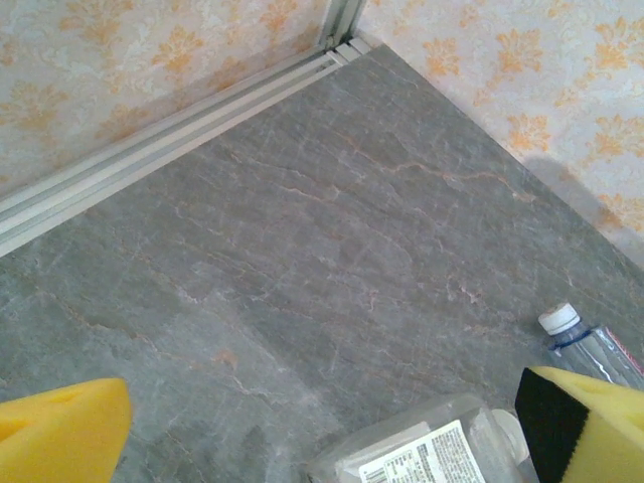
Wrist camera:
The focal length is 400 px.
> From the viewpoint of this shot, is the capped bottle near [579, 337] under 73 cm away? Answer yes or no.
Yes
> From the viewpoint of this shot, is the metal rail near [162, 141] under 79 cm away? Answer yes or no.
Yes
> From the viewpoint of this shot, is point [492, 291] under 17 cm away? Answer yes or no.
No
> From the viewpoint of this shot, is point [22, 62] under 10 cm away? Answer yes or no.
No
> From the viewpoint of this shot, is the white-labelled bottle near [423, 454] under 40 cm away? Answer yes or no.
Yes
